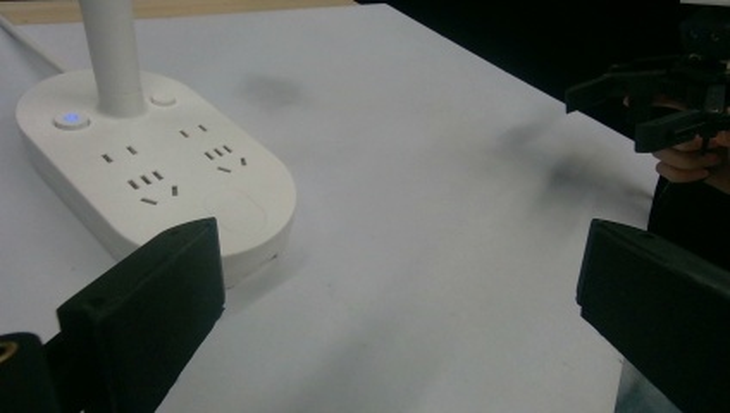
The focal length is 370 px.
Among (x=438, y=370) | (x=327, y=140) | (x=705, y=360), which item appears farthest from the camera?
(x=327, y=140)

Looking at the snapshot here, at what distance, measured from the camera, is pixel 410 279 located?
0.765 ft

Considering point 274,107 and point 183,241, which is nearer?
point 183,241

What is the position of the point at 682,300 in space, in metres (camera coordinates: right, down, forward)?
(0.056, 0.017, 0.065)

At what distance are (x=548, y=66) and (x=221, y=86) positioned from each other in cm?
57.9

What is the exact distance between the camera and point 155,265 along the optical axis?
6.6cm

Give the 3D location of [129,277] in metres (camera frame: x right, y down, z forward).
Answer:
(-0.039, 0.012, 0.062)

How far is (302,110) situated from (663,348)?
311 millimetres

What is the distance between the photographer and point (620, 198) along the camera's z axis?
401 millimetres

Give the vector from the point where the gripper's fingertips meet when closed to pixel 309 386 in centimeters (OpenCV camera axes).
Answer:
(-3.6, 7.6, 5.8)

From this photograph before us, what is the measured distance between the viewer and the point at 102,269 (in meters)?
0.181

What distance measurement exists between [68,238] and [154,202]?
0.051 m

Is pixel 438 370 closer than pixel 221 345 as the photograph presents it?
No

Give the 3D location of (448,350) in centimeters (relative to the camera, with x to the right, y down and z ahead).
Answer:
(4.7, 8.0, 20.5)

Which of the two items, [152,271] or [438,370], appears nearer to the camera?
[152,271]

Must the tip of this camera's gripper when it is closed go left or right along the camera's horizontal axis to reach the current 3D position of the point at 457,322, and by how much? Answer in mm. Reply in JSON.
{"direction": "right", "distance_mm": 45}

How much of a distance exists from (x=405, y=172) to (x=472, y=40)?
1.662 feet

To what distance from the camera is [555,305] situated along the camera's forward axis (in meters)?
0.255

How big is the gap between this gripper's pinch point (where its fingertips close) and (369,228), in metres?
0.143

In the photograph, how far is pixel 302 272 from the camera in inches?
8.41

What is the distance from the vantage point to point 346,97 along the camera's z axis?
378mm

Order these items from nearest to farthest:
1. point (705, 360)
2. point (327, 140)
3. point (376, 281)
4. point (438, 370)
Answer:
point (705, 360) → point (438, 370) → point (376, 281) → point (327, 140)

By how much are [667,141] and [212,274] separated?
0.316 m

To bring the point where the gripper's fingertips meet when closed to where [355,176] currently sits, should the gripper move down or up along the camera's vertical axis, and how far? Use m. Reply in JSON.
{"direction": "up", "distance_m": 0.030}

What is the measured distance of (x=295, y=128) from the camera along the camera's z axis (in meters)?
0.314

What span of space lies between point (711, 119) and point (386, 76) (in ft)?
0.981

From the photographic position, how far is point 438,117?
0.405 m
